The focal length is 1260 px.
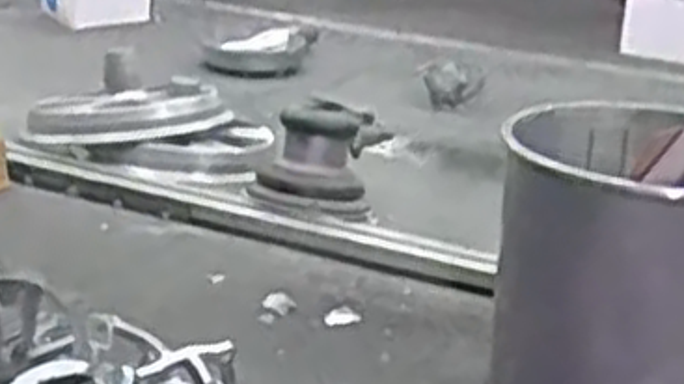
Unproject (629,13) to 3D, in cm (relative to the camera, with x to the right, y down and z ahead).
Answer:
(42.2, -26.2, 190.2)

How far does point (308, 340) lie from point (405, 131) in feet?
2.23

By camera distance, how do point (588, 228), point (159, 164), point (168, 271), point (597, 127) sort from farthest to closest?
point (159, 164) → point (168, 271) → point (597, 127) → point (588, 228)

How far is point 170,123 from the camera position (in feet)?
3.97

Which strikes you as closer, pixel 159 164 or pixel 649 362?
pixel 649 362

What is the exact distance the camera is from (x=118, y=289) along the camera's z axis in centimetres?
94.8

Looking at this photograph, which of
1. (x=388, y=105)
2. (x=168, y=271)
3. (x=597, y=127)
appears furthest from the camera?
(x=388, y=105)

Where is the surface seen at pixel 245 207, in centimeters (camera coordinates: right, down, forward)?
(-8.6, 1.4, 112.0)

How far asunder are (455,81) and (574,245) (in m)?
0.90

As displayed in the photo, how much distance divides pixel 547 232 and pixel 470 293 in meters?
0.25

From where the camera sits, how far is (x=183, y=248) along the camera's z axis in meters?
1.04

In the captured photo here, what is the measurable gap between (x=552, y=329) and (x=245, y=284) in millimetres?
289

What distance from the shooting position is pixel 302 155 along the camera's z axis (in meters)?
1.11

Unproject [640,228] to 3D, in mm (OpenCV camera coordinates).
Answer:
(165, 20, 712)

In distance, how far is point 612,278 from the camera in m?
0.72

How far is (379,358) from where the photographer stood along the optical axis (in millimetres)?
873

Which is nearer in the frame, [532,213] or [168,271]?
[532,213]

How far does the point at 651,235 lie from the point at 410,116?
0.87m

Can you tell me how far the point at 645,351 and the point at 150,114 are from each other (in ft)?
2.03

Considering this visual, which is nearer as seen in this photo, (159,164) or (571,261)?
(571,261)

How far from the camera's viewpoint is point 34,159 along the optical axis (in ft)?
3.85

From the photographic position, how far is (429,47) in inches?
70.18

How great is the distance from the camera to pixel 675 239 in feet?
2.34
